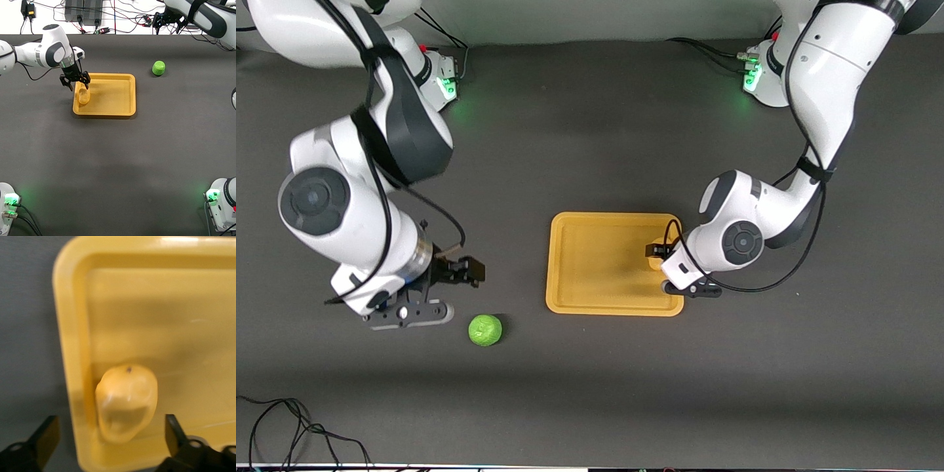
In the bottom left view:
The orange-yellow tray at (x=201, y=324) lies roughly 5.9 inches from the fingertips.
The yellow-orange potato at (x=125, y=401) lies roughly 1.5 inches from the fingertips.
